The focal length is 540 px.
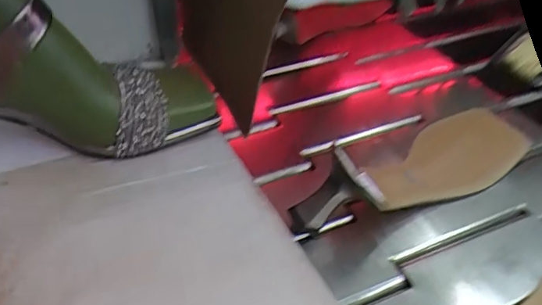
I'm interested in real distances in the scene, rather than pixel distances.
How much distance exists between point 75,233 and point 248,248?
0.105 m

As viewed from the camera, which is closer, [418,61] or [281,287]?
[281,287]

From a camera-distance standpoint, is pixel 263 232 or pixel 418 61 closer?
pixel 263 232

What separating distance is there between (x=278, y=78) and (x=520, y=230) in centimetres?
28.7

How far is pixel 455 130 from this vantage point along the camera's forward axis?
0.484 meters

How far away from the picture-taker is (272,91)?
594mm

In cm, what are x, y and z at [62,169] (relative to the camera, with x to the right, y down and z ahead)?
(-13.9, 1.1, 35.9)

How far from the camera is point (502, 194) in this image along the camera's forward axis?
1.424 ft

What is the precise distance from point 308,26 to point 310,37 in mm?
22

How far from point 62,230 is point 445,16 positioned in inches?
19.87

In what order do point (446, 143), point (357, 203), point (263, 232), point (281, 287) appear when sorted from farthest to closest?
1. point (446, 143)
2. point (357, 203)
3. point (263, 232)
4. point (281, 287)

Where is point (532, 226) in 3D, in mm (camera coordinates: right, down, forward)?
(199, 56, 411)

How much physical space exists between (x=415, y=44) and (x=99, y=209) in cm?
42.9

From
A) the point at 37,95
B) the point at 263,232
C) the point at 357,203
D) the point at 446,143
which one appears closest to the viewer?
the point at 263,232

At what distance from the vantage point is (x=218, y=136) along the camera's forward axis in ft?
1.263

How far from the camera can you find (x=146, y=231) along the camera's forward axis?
32.1 centimetres

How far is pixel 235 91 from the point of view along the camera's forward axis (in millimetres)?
420

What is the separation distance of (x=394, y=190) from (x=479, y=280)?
86 millimetres

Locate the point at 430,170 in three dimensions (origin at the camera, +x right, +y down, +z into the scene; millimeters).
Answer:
(131, 14, 443)

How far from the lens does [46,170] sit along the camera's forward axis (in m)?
0.359

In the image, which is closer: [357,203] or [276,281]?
[276,281]

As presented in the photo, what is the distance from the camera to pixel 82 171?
1.171ft

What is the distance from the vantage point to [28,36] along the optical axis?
31.2cm
